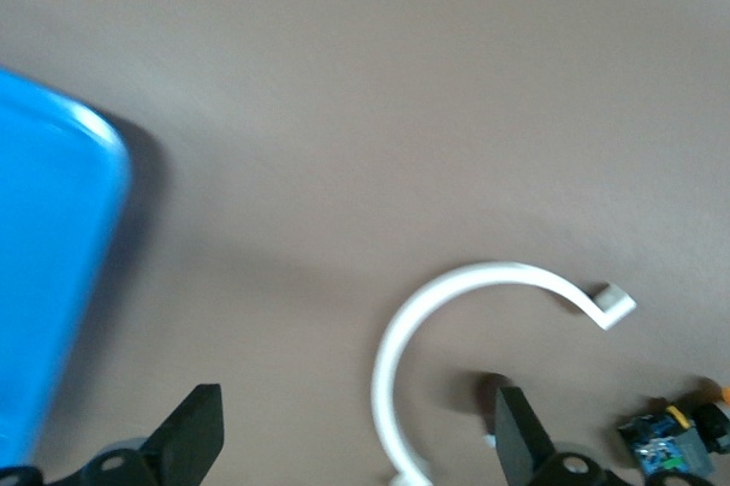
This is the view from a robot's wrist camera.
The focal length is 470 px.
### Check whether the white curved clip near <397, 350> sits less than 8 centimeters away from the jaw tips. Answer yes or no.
no

